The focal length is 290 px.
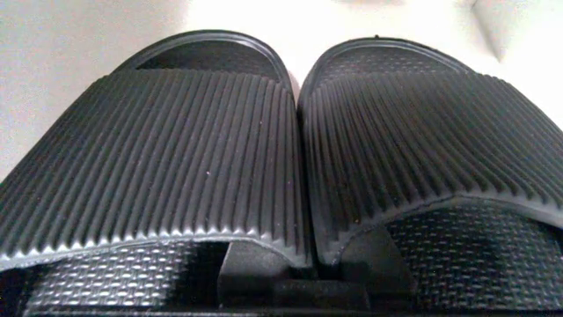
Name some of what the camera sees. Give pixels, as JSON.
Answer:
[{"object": "black slippers", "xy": [299, 151]}]

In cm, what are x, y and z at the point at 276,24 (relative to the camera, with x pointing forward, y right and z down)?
(22.0, -0.4, -10.2)

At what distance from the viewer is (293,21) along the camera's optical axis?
22.0 cm

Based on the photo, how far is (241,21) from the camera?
220mm

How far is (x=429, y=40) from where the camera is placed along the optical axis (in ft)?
0.707

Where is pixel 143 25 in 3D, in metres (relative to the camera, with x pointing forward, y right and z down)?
(0.211, -0.101, -0.097)

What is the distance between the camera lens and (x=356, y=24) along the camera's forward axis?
0.220 metres

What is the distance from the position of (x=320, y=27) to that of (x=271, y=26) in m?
0.037

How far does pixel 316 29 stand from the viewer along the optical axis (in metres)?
0.218

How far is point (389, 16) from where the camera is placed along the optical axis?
0.222m

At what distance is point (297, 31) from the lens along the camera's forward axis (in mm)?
218

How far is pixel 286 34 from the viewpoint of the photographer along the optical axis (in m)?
0.217
